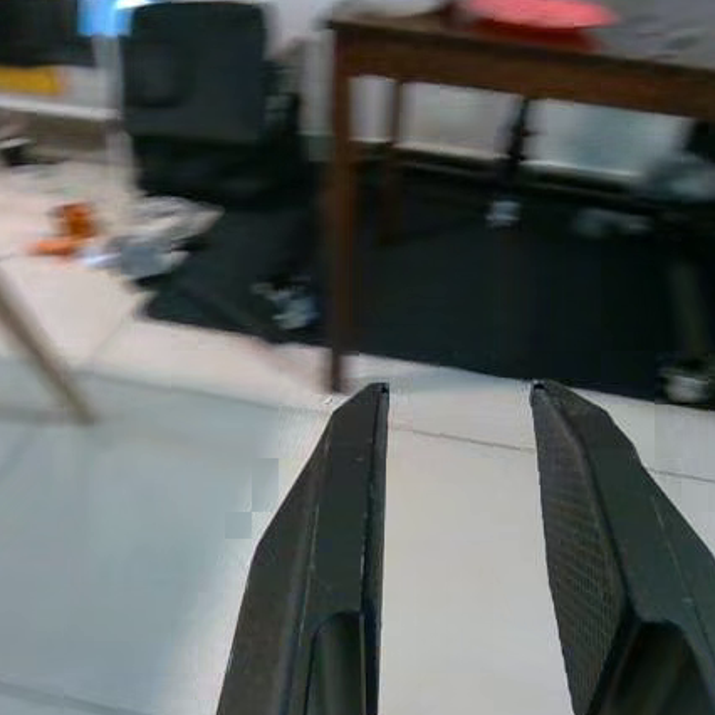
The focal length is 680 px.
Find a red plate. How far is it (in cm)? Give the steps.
Position in the image: (514, 9)
Edges: (465, 3), (613, 22)
Apparent size = sqrt((613 - 465)^2 + (22 - 3)^2) = 149 px
Real size: about 20.2 cm
Depth = focal length * real size / apparent size = 680 * 20.2 / 149 = 92.2 cm
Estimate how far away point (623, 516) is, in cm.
7.4
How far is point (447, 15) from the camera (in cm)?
90.7
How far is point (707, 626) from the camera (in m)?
0.063
